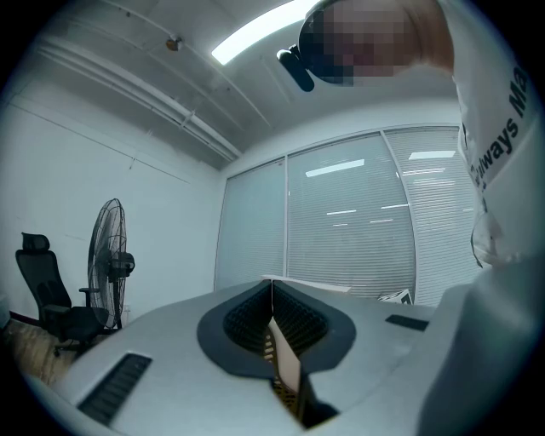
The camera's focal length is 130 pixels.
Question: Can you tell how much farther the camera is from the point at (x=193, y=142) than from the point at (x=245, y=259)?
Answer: 0.44 metres.

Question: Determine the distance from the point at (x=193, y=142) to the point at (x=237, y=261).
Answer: 2.19 metres.

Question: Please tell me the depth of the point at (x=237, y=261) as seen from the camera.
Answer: 1.57 metres.

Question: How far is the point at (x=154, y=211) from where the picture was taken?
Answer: 1.33 metres.

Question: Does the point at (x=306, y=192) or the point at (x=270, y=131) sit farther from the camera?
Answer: The point at (x=270, y=131).

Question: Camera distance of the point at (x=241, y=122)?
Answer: 2.17 metres.

